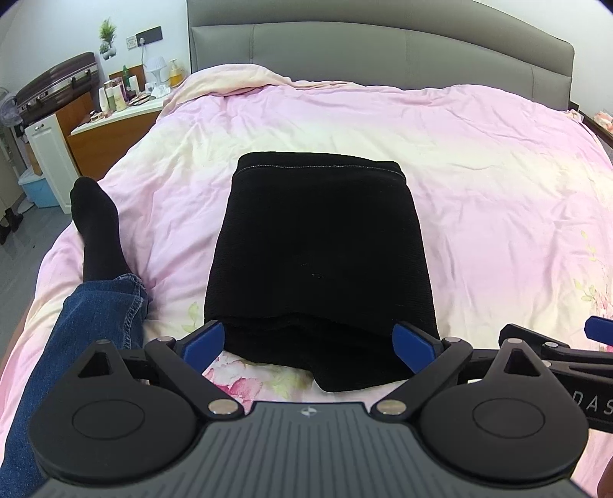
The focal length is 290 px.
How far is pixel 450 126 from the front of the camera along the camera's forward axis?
0.663 m

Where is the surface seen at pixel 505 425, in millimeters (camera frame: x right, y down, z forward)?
(45, 39, 43)

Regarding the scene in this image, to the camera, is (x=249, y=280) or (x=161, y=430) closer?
(x=161, y=430)

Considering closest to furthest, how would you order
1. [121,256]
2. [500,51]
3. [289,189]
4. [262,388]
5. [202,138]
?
[262,388], [289,189], [121,256], [202,138], [500,51]

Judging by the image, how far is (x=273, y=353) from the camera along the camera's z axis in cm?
27.0

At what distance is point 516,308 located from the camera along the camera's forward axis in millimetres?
310

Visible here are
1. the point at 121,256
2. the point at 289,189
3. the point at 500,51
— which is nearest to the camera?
the point at 289,189

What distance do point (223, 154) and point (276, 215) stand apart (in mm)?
352

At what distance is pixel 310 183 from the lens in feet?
1.072

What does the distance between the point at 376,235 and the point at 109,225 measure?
394mm

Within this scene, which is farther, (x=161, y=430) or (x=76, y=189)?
(x=76, y=189)

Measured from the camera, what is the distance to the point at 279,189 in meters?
0.318

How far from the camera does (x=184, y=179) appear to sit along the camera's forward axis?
0.515m

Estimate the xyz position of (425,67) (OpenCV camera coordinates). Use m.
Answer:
(0.466, -0.733, 0.875)

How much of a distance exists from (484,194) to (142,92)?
1.683m

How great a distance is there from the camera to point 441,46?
0.814 meters

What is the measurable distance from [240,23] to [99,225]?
1109mm

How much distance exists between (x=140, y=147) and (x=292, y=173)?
18.47 inches

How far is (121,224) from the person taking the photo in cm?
42.9

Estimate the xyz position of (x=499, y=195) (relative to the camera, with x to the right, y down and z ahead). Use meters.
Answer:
(0.386, -0.116, 0.467)

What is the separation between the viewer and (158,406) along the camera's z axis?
0.177ft

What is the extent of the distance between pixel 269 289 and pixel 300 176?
149 millimetres

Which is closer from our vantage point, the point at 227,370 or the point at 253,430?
the point at 253,430
